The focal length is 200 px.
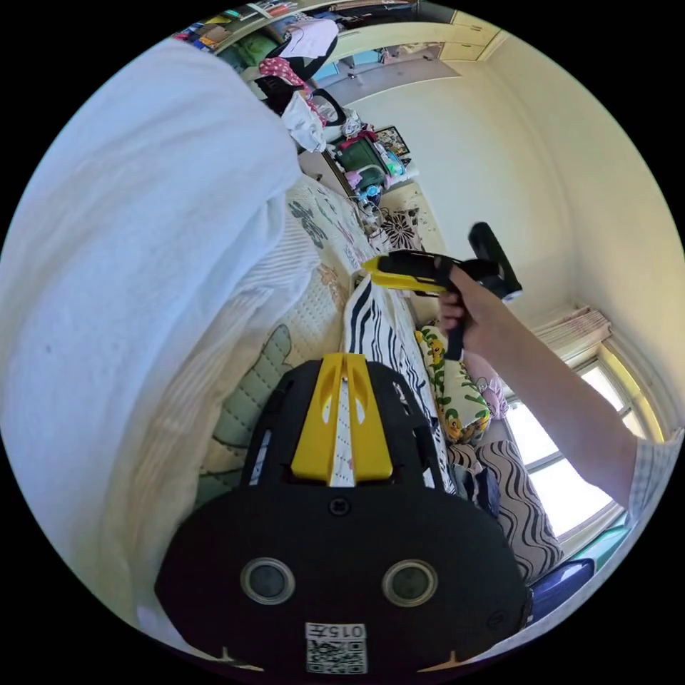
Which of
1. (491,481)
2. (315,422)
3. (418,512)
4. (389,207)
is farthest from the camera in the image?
(389,207)

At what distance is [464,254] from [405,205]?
85.8 cm

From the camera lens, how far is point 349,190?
52.37 inches

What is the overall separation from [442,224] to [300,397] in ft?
7.929

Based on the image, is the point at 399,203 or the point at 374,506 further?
the point at 399,203

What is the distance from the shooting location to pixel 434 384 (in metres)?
1.443

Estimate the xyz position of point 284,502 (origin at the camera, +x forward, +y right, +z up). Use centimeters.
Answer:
(4.6, -1.7, -4.4)

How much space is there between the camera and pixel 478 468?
2.863 ft

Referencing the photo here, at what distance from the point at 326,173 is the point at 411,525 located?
1.814m

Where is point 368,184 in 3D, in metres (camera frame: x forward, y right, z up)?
(1.415, 0.206, 1.452)

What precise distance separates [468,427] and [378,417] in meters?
1.660

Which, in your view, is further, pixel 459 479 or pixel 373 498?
pixel 459 479

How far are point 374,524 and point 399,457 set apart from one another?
1.08 inches

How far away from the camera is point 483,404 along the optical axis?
47.13 inches

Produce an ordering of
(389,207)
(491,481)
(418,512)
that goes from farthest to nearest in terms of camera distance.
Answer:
1. (389,207)
2. (491,481)
3. (418,512)

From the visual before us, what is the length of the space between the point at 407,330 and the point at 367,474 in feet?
3.571

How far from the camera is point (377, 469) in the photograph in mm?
62

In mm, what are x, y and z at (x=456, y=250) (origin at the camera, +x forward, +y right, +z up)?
(1885, 1237, 1096)

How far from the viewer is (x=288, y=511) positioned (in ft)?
0.144

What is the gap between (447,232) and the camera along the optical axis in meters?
1.808

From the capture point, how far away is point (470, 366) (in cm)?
148.6

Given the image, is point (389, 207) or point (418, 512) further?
point (389, 207)

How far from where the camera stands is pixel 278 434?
72 millimetres
